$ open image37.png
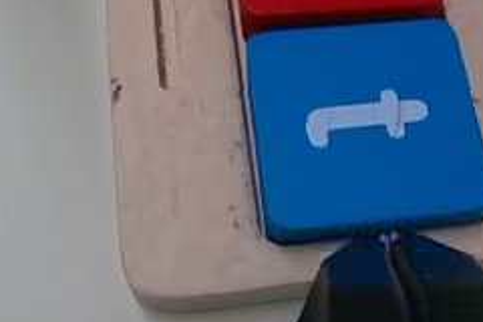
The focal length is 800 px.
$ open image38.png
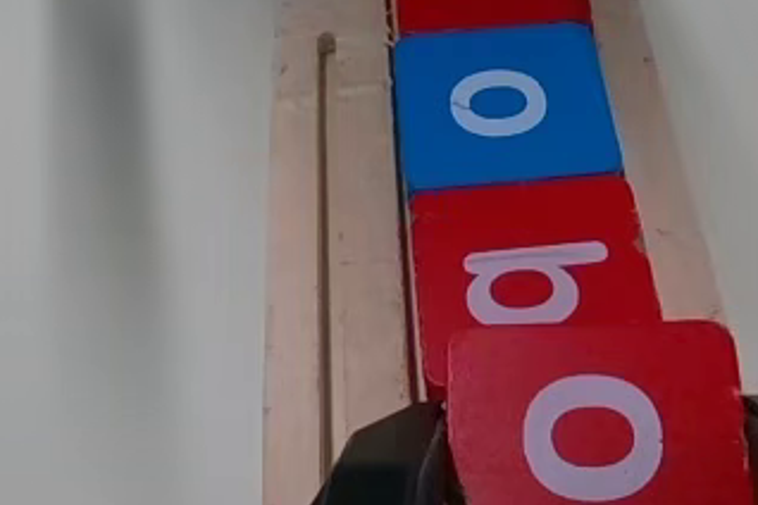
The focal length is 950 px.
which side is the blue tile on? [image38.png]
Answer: right
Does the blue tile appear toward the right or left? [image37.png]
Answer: right
